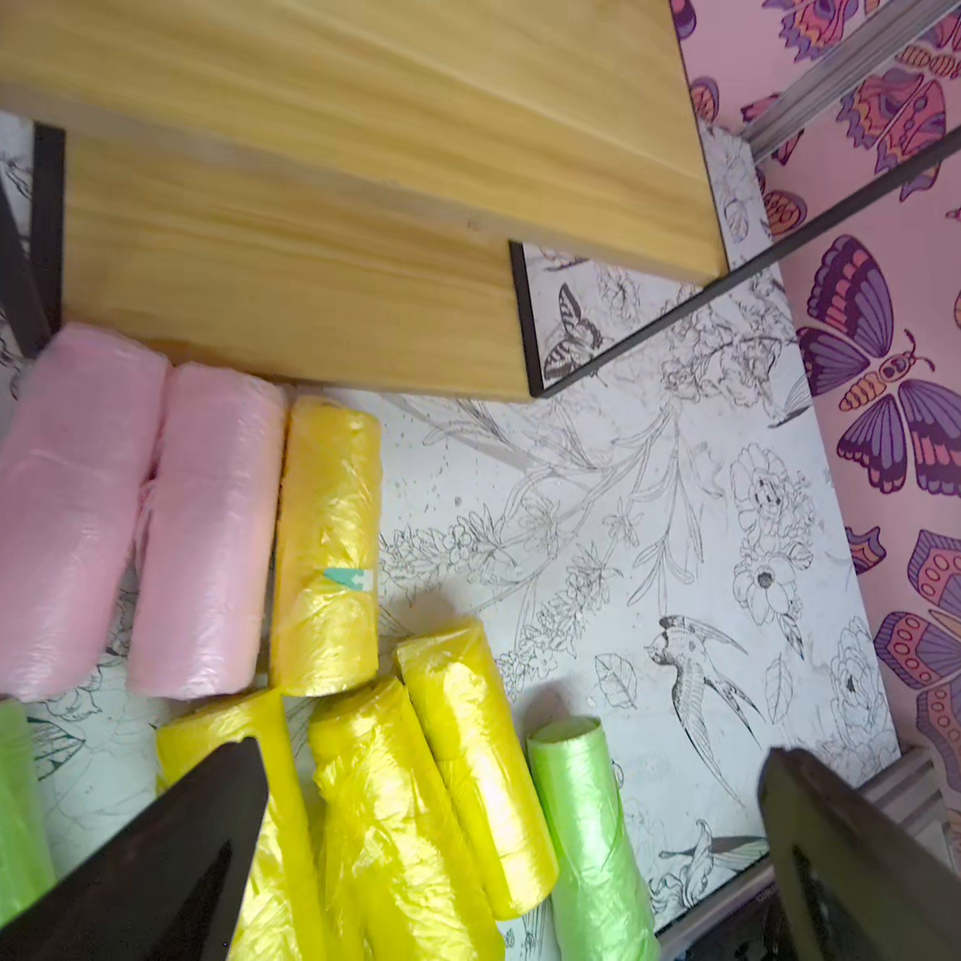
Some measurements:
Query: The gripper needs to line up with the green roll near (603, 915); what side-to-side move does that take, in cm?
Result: Should be 4.9 cm right.
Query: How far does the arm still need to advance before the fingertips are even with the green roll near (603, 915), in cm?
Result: 10.3 cm from the fingertips.
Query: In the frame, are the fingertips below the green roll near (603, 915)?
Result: No.
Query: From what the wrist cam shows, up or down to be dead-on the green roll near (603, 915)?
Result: Down in the wrist-cam view.
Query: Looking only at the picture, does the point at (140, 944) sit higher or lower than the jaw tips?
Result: In the picture, the point at (140, 944) appears lower than the jaw tips.
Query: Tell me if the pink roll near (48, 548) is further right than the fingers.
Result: no
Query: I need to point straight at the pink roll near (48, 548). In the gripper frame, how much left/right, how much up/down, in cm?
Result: You'd move 18.6 cm left and 3.4 cm down.
